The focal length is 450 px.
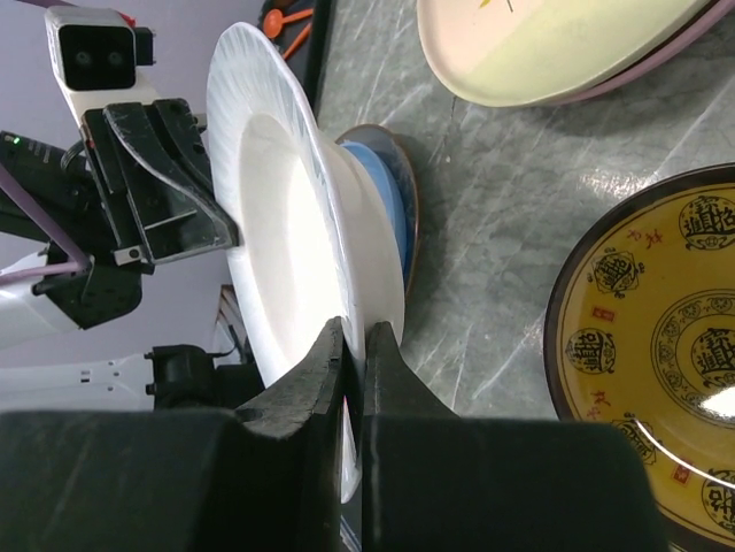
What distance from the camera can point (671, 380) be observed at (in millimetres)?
193

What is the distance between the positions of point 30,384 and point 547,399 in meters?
0.496

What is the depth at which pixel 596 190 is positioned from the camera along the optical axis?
23.9 centimetres

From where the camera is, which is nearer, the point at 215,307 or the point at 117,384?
the point at 117,384

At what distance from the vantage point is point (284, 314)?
9.35 inches

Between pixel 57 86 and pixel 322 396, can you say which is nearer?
pixel 322 396

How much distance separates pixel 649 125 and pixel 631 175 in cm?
2.4

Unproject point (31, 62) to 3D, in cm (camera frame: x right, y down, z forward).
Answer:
(-47.6, -29.1, 61.6)

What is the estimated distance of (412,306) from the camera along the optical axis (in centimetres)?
36.5

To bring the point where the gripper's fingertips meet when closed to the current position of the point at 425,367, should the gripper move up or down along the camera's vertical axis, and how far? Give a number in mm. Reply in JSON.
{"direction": "down", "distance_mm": 53}

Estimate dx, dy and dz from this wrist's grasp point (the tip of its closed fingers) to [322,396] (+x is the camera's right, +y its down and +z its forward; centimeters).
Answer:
(-0.5, 0.4, -6.6)

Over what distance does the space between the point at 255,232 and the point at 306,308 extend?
50 mm

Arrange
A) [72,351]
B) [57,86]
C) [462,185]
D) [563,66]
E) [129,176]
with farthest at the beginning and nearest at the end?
[72,351]
[57,86]
[462,185]
[129,176]
[563,66]

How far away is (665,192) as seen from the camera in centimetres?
18.7

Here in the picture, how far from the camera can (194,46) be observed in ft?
2.310

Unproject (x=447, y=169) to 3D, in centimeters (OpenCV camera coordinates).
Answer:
(5.4, -7.9, 34.1)

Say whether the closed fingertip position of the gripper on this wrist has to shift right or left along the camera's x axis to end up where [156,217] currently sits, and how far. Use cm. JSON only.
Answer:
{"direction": "left", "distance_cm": 13.2}

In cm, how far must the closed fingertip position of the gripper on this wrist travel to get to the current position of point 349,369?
5.0

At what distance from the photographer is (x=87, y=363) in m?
0.495

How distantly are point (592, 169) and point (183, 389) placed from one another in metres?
0.469

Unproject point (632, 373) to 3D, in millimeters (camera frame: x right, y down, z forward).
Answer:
(118, 46, 207)

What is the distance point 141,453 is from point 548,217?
26.4 cm

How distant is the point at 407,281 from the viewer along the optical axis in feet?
1.089

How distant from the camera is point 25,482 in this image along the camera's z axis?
0.031 meters

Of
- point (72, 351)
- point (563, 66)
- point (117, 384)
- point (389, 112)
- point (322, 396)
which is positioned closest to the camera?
point (322, 396)

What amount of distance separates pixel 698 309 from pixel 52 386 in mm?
555

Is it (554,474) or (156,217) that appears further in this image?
(156,217)
